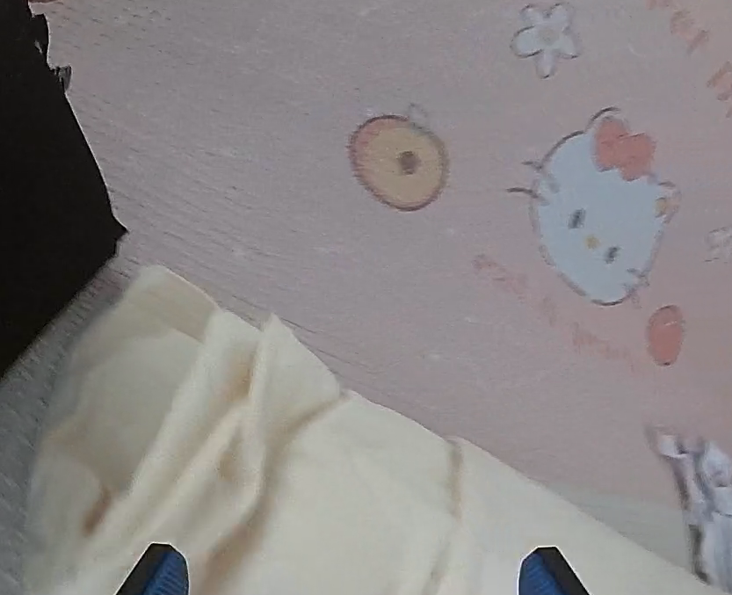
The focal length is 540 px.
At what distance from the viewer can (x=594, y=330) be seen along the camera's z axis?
42.8cm

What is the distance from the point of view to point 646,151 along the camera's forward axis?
0.430 metres

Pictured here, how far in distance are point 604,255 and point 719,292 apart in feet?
0.562

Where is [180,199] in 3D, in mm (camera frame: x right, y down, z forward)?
(-97, -55, 275)

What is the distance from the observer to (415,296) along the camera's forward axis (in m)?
0.334

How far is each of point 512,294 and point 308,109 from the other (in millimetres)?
190

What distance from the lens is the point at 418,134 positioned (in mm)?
368

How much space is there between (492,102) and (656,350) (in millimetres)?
283

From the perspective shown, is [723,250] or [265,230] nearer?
[265,230]

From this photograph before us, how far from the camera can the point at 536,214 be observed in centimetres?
40.8

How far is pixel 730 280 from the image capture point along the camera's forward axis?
48.2 centimetres

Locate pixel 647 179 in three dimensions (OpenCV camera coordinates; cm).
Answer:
(25.1, -11.6, 43.7)

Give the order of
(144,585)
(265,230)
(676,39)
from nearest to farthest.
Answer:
(144,585) < (265,230) < (676,39)

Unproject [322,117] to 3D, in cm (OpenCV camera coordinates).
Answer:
(-2.7, -11.7, 33.7)

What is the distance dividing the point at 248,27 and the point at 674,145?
37.2 cm

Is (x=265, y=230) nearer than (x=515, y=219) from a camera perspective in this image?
Yes

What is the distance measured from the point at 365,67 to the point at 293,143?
0.276ft

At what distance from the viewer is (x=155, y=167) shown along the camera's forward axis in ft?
0.896

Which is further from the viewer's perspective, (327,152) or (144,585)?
(327,152)

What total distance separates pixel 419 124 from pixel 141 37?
194 millimetres

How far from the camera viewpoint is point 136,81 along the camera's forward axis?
281 mm

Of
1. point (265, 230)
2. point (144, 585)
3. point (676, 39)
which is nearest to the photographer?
point (144, 585)

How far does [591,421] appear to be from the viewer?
0.386 meters
